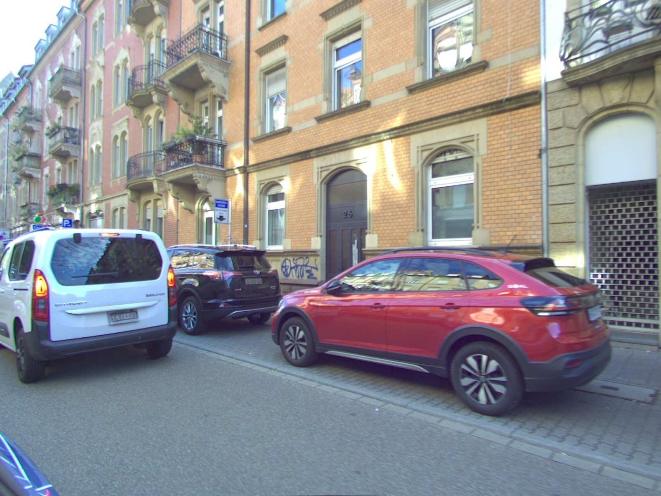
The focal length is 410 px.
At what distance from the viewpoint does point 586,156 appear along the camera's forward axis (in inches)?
266

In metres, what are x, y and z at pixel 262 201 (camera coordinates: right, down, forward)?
(-2.06, -1.39, 12.68)

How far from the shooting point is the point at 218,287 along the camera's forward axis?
7.36 m

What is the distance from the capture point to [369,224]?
9.61m

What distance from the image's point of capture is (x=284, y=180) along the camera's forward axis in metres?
11.7

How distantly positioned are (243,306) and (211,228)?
7.68 m

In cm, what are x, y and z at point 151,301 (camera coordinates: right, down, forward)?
(-237, 69, 551)

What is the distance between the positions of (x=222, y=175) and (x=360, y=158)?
18.4ft

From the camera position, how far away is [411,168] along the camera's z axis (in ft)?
29.0

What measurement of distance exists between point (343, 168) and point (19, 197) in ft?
123

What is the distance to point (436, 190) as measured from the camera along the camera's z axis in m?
8.98

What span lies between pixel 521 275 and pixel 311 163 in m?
8.00

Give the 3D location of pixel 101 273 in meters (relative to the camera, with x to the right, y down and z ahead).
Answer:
(-2.83, 0.31, 5.14)

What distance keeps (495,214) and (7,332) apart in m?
7.69

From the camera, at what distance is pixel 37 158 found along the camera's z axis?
31323 millimetres

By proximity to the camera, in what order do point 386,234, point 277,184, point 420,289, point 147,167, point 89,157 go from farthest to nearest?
point 89,157 > point 147,167 > point 277,184 > point 386,234 > point 420,289

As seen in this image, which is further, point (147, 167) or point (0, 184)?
point (0, 184)

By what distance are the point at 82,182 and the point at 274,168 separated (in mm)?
17798

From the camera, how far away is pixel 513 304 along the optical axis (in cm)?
357

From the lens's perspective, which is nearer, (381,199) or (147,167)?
(381,199)

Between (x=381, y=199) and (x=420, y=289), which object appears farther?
(x=381, y=199)

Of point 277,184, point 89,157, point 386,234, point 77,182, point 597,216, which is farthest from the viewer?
point 77,182

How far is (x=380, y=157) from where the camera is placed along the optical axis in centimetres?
943
